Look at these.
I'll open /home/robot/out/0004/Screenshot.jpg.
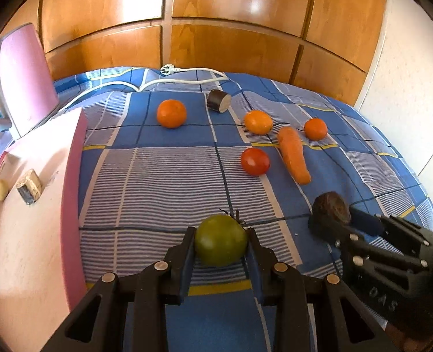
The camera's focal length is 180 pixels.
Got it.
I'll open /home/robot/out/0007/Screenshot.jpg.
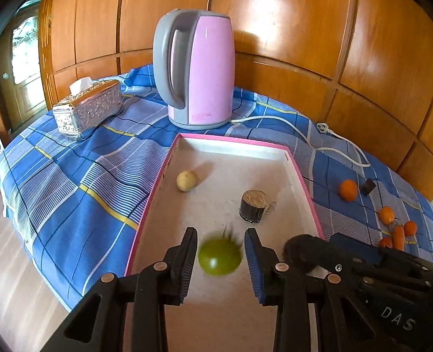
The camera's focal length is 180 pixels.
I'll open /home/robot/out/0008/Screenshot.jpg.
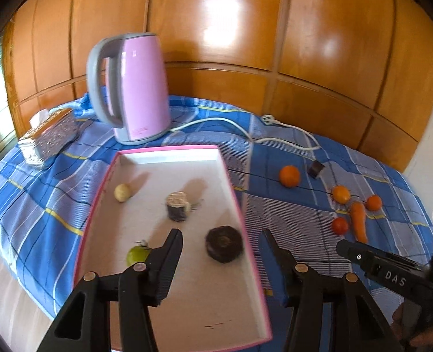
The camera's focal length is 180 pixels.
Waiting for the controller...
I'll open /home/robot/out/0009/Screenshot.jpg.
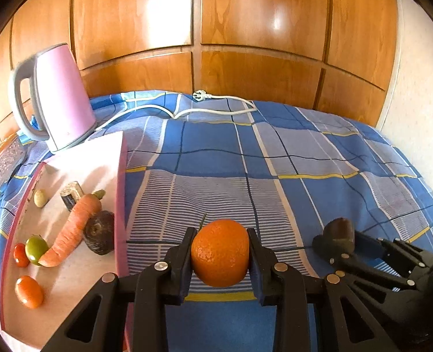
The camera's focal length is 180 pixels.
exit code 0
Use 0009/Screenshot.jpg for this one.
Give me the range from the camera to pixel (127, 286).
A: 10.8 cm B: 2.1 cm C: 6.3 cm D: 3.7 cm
C
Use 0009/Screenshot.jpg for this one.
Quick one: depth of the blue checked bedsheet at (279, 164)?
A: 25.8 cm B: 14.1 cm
A
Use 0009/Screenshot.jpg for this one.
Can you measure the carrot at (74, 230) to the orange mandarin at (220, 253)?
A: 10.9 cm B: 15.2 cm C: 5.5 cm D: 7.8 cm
B
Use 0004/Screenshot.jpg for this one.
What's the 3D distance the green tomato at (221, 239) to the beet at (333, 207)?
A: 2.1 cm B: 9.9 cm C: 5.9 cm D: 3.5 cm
B
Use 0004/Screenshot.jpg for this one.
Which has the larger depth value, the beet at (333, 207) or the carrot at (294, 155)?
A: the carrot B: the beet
A
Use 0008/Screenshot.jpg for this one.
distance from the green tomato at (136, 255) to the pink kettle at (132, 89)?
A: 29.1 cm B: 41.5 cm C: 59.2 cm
A
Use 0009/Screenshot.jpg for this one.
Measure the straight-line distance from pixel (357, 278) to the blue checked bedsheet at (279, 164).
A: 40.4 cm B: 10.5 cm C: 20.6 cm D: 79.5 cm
C
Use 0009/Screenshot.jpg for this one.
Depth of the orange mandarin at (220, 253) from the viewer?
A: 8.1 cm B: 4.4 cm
A
